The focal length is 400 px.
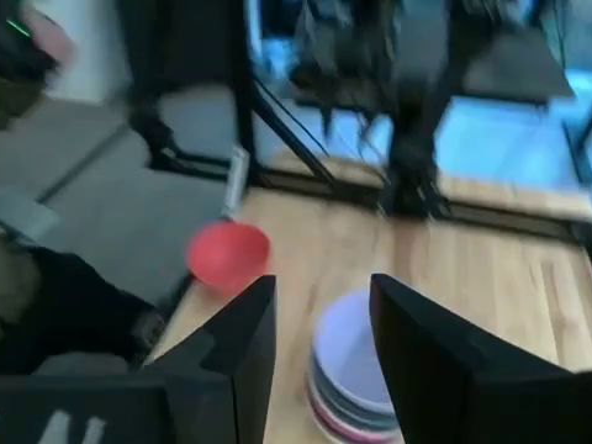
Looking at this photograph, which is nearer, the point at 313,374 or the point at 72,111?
the point at 313,374

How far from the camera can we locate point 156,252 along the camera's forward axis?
6.550 feet

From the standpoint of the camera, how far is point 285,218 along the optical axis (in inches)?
34.62

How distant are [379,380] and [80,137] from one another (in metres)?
3.012

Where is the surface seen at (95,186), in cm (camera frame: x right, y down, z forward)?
(-122.0, -21.4, 240.4)

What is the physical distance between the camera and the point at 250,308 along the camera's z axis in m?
0.082

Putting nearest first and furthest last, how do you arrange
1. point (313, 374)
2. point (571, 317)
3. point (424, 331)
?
point (424, 331)
point (313, 374)
point (571, 317)

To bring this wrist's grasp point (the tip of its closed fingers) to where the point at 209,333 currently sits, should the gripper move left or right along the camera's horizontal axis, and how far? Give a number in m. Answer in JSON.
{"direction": "left", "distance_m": 0.024}

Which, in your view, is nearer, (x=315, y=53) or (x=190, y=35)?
(x=315, y=53)

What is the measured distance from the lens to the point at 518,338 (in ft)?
2.173

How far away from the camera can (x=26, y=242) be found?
3.251ft

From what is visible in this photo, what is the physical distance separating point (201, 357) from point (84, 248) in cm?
223.8

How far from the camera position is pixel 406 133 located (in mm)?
772

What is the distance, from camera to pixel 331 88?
20.58 inches

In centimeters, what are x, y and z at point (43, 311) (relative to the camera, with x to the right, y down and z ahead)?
(-54.7, 19.4, 85.0)

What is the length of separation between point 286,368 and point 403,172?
1.451 ft

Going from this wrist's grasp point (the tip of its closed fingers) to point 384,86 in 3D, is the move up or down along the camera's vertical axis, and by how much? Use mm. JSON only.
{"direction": "up", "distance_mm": 197}

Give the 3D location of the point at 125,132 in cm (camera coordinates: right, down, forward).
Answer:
(-122.8, -64.2, 284.5)

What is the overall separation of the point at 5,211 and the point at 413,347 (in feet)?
4.077

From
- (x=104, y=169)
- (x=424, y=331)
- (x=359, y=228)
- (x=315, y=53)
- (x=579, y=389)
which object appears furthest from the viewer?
(x=104, y=169)

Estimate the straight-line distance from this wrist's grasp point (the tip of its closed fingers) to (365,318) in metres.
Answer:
0.366

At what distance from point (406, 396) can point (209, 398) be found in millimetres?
50

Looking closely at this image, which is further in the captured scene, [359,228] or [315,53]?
[359,228]

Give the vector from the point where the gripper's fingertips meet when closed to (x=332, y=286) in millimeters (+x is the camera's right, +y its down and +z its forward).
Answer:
(58, 101, 632)

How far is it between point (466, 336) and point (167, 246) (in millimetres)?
2074

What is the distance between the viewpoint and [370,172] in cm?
99.1

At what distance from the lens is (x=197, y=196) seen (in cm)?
231.2
